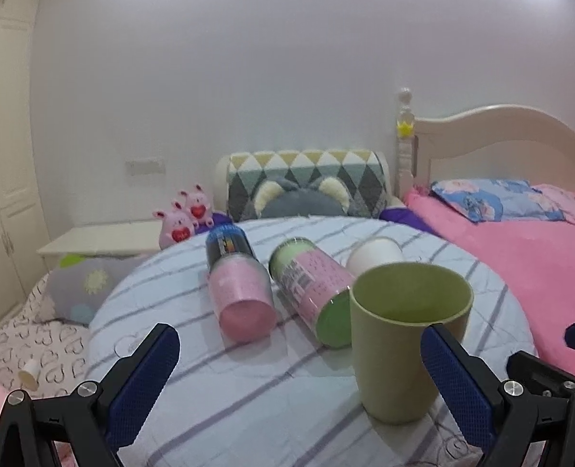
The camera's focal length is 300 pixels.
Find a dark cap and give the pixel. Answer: (228, 243)
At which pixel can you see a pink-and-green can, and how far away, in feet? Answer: (312, 293), 0.8 feet
